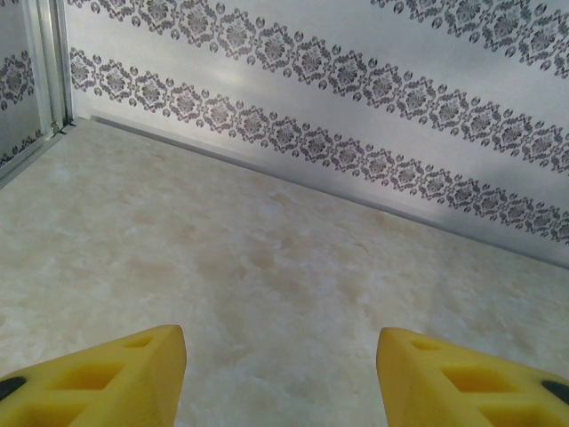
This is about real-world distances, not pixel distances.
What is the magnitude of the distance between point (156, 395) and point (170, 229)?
42.4cm

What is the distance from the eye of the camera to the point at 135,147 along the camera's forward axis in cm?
58.9

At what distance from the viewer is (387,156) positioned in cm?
62.9

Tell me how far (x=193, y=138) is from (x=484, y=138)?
50.8 cm

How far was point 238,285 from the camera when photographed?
44.8 cm

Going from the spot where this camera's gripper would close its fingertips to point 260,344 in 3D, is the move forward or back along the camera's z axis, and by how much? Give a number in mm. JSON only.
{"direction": "forward", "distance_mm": 304}

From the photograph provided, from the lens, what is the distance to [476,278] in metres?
0.60

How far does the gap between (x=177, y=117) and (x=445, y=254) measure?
1.765ft

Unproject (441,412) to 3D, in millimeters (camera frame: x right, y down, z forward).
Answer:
(28, 34, 60)

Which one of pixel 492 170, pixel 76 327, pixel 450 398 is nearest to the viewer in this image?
pixel 450 398

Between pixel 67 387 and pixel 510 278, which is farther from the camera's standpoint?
pixel 510 278

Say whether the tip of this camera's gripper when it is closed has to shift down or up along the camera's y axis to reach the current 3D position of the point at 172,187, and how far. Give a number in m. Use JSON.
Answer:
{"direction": "up", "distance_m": 0.080}

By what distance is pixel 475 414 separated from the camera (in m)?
0.06

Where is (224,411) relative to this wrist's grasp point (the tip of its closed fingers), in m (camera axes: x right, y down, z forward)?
(-0.053, 0.154, 0.242)

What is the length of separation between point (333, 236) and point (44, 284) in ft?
1.31

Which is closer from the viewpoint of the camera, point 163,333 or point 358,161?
point 163,333

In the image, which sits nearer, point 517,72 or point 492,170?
point 517,72

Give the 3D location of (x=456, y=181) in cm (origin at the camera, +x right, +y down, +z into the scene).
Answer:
(33.2, -6.6, 64.8)

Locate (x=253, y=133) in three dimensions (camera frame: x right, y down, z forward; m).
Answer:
(-0.044, -0.147, 0.622)

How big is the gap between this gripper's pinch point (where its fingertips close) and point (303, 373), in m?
0.33

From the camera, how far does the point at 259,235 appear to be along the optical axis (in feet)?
1.72

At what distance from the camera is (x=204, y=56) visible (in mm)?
547

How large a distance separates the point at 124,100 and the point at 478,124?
604 mm

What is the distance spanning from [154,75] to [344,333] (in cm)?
49.3

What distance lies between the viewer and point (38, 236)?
41.3cm

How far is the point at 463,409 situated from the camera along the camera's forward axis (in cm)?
5.7

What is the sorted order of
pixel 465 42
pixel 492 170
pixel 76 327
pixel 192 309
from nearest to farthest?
pixel 76 327 → pixel 192 309 → pixel 465 42 → pixel 492 170
